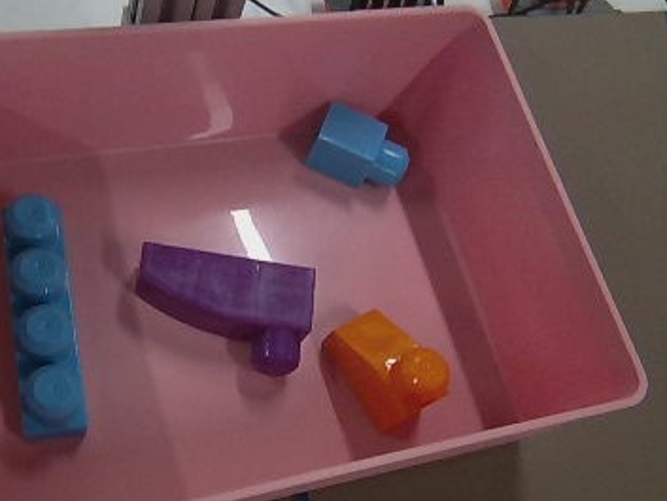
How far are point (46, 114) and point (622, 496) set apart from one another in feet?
1.30

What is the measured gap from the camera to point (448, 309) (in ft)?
1.78

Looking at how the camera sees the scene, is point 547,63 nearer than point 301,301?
No

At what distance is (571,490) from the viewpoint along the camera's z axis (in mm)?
515

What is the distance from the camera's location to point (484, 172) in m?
0.53

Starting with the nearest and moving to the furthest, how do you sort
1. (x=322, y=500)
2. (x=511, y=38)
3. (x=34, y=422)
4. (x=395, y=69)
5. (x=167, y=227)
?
1. (x=34, y=422)
2. (x=322, y=500)
3. (x=167, y=227)
4. (x=395, y=69)
5. (x=511, y=38)

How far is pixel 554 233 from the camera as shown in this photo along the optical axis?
481 mm

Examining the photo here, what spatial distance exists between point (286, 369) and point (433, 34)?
0.695 ft

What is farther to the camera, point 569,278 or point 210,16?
point 210,16

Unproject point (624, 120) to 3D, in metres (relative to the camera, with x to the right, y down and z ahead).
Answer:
(0.209, -0.093, 0.665)

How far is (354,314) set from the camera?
0.52m

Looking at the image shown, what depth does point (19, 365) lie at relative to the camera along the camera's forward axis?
0.43 meters

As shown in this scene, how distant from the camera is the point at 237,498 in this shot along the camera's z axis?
13.84 inches

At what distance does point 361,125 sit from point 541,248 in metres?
0.13

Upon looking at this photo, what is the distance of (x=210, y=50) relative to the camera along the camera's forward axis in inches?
18.54

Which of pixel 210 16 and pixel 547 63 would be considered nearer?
pixel 210 16

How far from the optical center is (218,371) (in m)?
0.48

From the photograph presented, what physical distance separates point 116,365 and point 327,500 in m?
0.14

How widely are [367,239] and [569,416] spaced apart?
0.591ft

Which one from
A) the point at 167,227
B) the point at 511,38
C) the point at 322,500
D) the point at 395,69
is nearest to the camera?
the point at 322,500

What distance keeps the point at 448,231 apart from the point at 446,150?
0.166ft

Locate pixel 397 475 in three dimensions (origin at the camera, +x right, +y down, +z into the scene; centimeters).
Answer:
(3.6, 12.5, 48.5)

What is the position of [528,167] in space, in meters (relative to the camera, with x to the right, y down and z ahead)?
(0.106, -0.045, 0.496)
